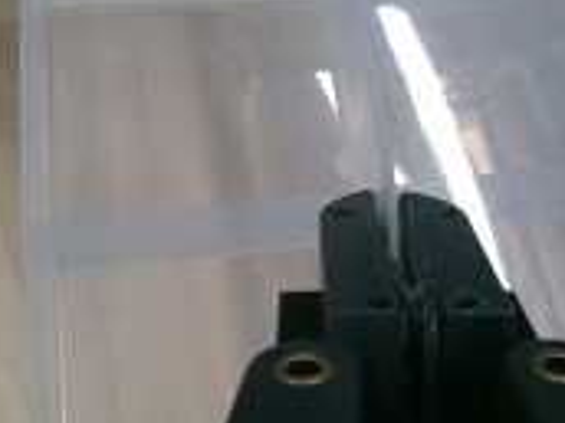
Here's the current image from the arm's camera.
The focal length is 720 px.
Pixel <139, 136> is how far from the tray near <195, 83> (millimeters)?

It's about 39 mm.

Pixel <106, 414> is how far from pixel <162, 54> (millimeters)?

It's about 173 mm.

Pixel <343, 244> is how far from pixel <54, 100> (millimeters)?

It's about 267 mm.

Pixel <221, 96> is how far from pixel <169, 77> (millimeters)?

It's about 27 mm.

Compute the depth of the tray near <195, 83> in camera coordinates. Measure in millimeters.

Maybe 348 mm.

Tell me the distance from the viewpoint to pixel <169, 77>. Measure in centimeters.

Maybe 34.8 cm.

